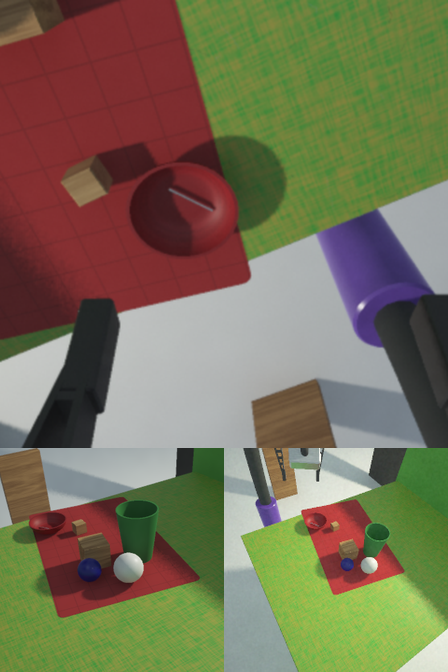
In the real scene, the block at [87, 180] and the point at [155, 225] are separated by 7.3 cm, point to point.
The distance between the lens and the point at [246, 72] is 35.3 cm.
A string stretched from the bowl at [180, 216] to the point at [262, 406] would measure 135.2 cm.
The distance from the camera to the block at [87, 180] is 36.4 cm.
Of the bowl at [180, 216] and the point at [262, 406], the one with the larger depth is the point at [262, 406].
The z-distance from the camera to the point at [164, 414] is 164.6 cm.
